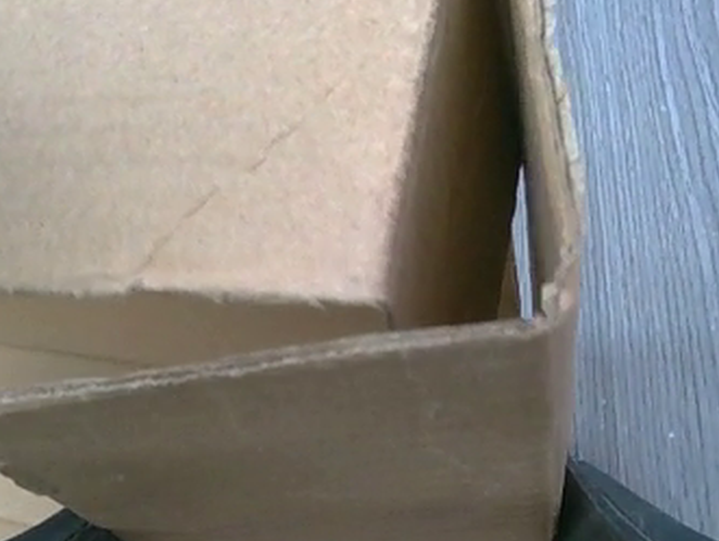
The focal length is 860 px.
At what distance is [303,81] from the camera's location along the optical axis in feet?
0.303

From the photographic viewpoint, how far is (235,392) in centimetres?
7.8

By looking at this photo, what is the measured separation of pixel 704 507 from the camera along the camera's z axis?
0.738 ft

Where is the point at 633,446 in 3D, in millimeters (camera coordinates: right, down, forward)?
(78, 50, 238)

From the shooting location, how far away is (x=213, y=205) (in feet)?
0.290

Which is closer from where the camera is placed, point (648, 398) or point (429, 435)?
point (429, 435)

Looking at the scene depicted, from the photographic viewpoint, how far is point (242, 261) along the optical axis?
84 mm

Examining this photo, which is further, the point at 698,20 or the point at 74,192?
the point at 698,20

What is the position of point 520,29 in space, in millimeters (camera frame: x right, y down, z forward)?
(18, -26, 96)

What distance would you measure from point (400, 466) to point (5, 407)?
4.2cm

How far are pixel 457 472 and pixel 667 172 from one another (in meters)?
0.207

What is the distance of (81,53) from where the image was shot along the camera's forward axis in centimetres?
10.4

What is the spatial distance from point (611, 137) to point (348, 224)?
0.736 feet

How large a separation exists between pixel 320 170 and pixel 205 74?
0.020m

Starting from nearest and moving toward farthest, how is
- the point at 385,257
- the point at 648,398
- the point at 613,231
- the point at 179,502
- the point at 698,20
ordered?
1. the point at 385,257
2. the point at 179,502
3. the point at 648,398
4. the point at 613,231
5. the point at 698,20

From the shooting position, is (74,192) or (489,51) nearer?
(74,192)

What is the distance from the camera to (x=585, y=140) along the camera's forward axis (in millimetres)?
289

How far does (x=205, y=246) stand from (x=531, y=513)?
5.8cm

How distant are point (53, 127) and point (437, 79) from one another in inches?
1.73

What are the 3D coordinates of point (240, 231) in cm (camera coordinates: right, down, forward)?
(-1.2, -0.4, 8.6)

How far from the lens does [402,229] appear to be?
8.4 cm

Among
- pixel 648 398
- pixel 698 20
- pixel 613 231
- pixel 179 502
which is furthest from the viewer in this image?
pixel 698 20

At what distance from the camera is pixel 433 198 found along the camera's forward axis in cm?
9.4
